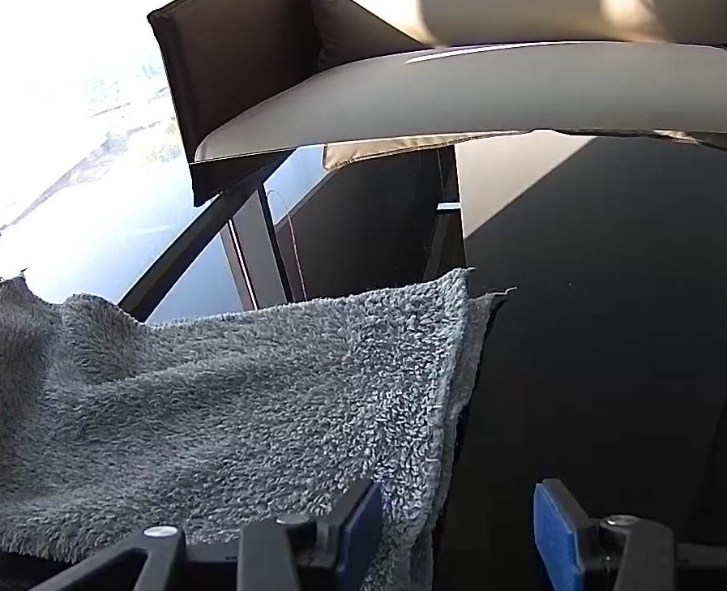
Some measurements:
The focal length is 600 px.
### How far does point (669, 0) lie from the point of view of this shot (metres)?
Around 1.015 m.

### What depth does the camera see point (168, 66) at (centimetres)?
About 79.4 cm.

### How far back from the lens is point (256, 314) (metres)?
The camera is 0.277 m from point (256, 314).

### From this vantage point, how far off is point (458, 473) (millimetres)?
That's 187 mm.

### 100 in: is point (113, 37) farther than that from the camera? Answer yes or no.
no

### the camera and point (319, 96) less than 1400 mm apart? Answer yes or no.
yes

